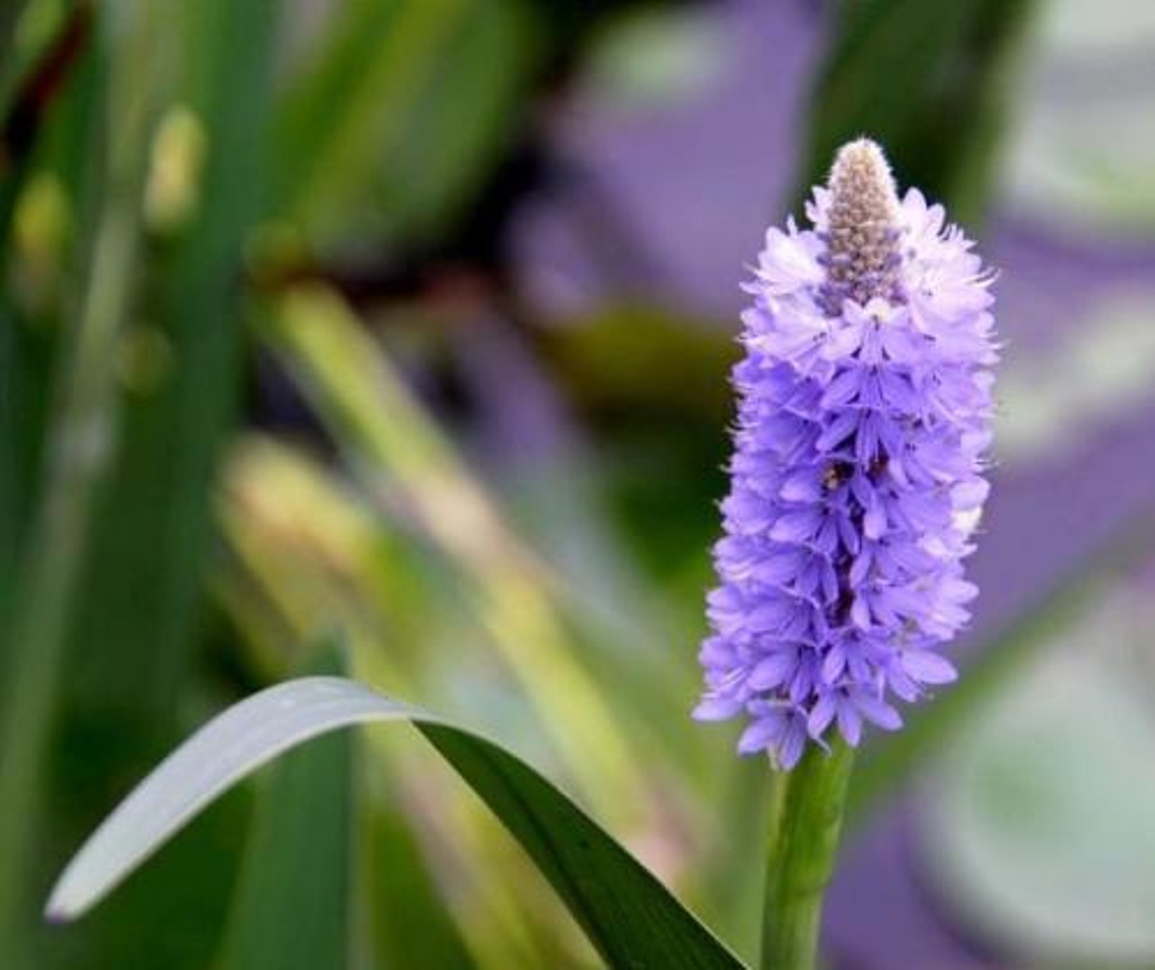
Does pixel (885, 65) or pixel (814, 409) sit farther from the camera? Answer in JSON.
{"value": "pixel (885, 65)"}
What's the distance to the unopened bud at top from the camera position, in metres? Answer in JSON.
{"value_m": 0.587}
How long would a straight line from pixel (929, 255) to the unopened bud at top @ (860, 229) be, in metres? Answer in JSON.
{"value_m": 0.013}
Give me the depth of pixel (839, 211). Report lengths in metres. Answer in JSON.
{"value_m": 0.586}
Pixel (929, 255) — depth, in metres? Answer in JSON.
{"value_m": 0.591}
